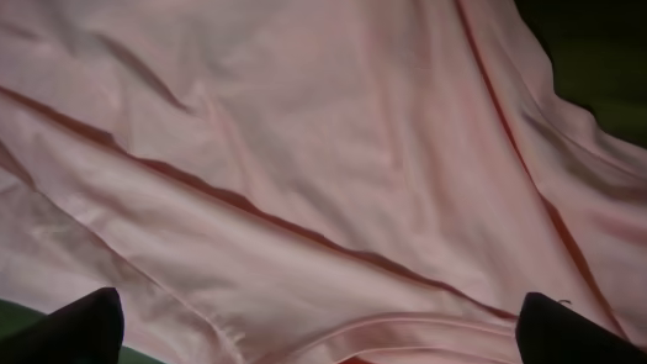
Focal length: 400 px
Prompt: Pick the farther one: point (523, 247) or point (284, 346). Answer in a sentence.
Response: Point (284, 346) is the farther one.

Prompt: Pick the farther one: point (568, 11) or point (62, 111). Answer in a sentence.
Response: Point (62, 111) is the farther one.

Prompt: Pick the farther one: point (545, 111) or point (333, 172). Answer in a sentence.
Response: Point (333, 172) is the farther one.

Prompt: Range to point (630, 28)? A rough figure will do. Answer in a sentence.
Response: Its depth is about 19 centimetres.

Prompt: Using depth, how far is point (62, 111) from point (284, 346)? A rough figure will do. Tell me briefly.
Response: 23 centimetres or so.

Prompt: Distance of point (568, 11) relative to point (545, 111)? A rough figure will do. Tell me briefly.
Response: 5 centimetres or so.

Prompt: how far is point (523, 247) from point (333, 172) in real life
A rough figure will do. Tell me briefly.
Response: roughly 11 centimetres

